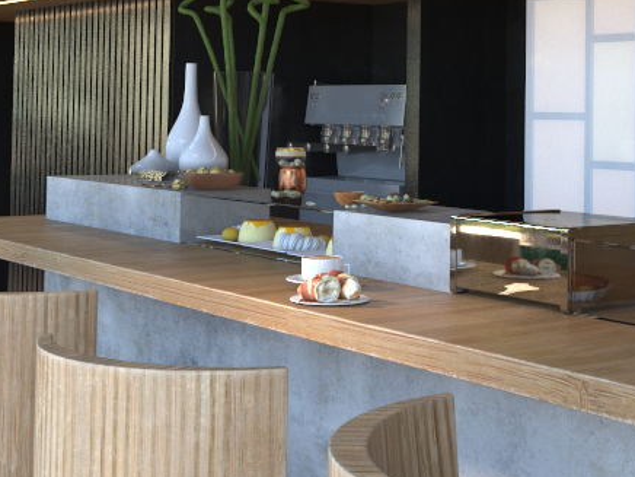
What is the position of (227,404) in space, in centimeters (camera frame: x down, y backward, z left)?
(21, -171, 11)

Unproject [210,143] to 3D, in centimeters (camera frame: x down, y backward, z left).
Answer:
(-30, -409, 33)

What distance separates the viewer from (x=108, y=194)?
4340 millimetres

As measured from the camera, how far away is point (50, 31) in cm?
757

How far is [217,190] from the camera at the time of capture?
3931 mm

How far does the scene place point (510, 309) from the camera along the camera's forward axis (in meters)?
2.64

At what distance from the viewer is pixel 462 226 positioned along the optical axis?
111 inches

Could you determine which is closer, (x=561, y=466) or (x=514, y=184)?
(x=561, y=466)

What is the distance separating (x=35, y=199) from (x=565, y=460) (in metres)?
5.64

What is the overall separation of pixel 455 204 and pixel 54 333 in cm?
378

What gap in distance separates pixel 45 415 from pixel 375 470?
735 millimetres

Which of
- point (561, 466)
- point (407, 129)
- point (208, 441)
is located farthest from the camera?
point (407, 129)

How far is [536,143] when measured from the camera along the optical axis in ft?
16.3

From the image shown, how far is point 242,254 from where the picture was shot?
363 cm

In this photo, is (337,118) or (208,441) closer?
(208,441)

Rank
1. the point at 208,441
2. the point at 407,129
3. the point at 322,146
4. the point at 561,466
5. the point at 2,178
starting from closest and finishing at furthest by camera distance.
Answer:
the point at 208,441 < the point at 561,466 < the point at 407,129 < the point at 322,146 < the point at 2,178

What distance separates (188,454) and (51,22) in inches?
243

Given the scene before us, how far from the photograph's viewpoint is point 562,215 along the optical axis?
2870 millimetres

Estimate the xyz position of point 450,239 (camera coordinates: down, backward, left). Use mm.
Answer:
(3, -2854, -293)

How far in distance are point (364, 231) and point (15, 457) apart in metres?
1.05

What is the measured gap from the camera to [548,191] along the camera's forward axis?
4926mm

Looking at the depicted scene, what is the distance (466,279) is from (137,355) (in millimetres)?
1650
